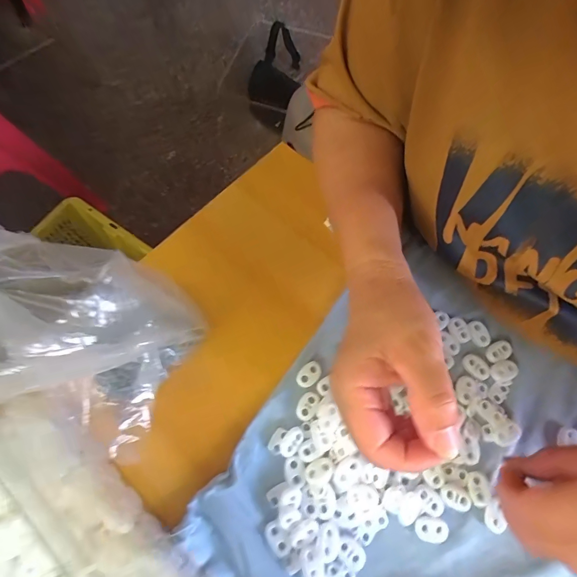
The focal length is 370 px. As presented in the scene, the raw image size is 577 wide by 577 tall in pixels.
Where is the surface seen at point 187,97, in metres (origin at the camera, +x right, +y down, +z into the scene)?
(-0.304, -0.578, 1.104)

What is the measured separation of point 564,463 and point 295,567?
18.6cm

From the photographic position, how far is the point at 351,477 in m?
0.260

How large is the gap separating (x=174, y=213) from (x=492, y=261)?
2.991 ft

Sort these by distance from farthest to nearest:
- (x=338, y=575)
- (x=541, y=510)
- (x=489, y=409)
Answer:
(x=489, y=409) → (x=338, y=575) → (x=541, y=510)

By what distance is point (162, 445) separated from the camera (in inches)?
10.62

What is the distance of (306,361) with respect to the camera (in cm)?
30.1

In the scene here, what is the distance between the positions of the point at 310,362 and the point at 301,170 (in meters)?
0.191

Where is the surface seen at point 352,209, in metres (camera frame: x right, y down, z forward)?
(0.048, -0.058, 0.272)

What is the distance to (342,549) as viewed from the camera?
0.825 feet

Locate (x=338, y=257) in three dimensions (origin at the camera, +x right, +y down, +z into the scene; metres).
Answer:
(0.046, -0.029, 0.338)

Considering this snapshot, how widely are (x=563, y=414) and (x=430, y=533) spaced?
5.59 inches

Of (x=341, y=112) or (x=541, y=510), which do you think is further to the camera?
(x=341, y=112)

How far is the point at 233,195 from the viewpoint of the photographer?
0.359m

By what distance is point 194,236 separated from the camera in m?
0.344

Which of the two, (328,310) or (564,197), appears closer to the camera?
(564,197)

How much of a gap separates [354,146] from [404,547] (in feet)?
1.006

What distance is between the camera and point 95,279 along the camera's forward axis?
0.254 m

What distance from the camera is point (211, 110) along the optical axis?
1106mm

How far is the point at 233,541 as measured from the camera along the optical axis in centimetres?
25.0

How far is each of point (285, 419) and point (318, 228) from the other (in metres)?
0.176

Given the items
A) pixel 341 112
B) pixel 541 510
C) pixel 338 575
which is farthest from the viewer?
pixel 341 112
